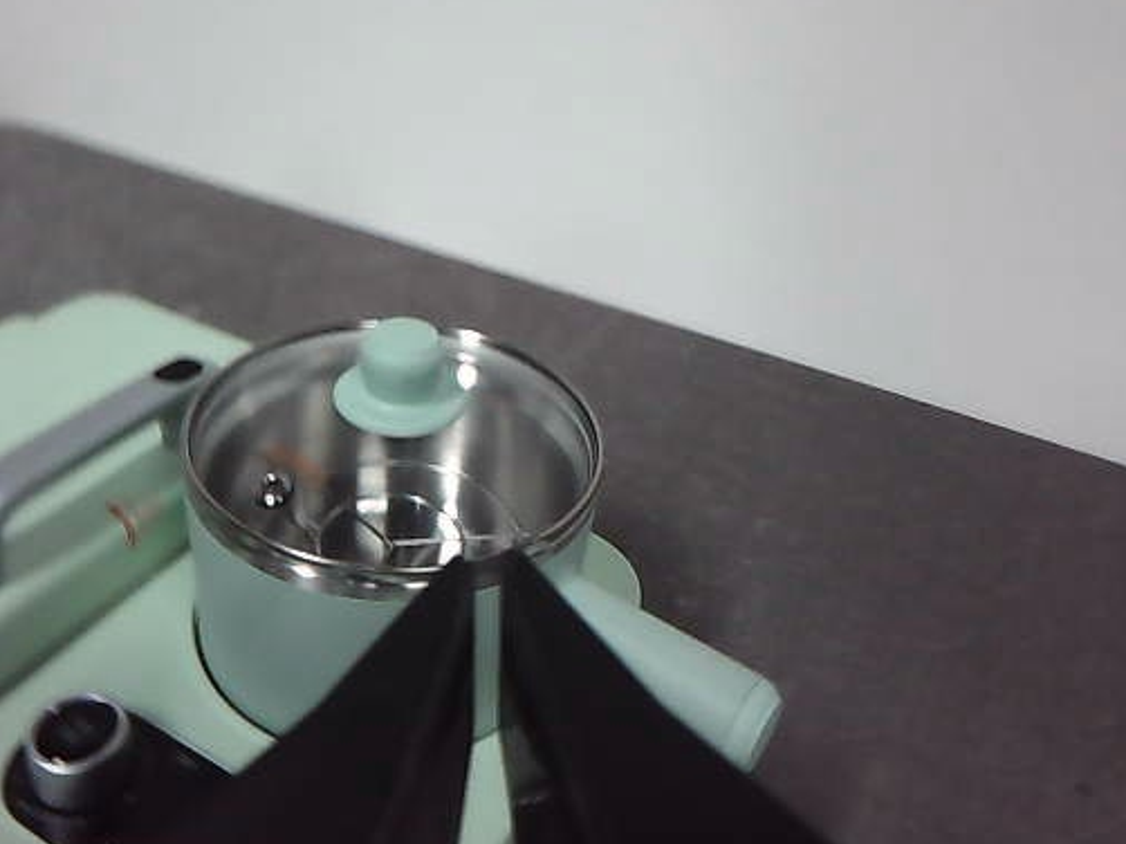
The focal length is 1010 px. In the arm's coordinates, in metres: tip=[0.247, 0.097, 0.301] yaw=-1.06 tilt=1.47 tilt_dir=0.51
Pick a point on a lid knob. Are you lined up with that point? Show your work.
Lid knob: pixel (402, 373)
Where the gripper would land if lowered vertically: below the picture
Error right in the picture ≈ -0.025 m
Error up in the picture ≈ 0.218 m
Picture right, in the arm's axes = (cos(yaw), sin(yaw)) = (cos(-1.06), sin(-1.06)) = (0.489, -0.872)
Picture up, in the arm's axes = (-sin(yaw), cos(yaw)) = (0.872, 0.489)
Move = error right × picture right + error up × picture up = -0.025 × (0.489, -0.872) + 0.218 × (0.872, 0.489) = (0.178, 0.128) m
Target = tip + move = (0.247, 0.097) + (0.178, 0.128) = (0.425, 0.225) m
Length of the move = √(0.178² + 0.128²) = 0.219 m
Lined up (within 0.02 m)? 0.219 ≥ 0.02, so no
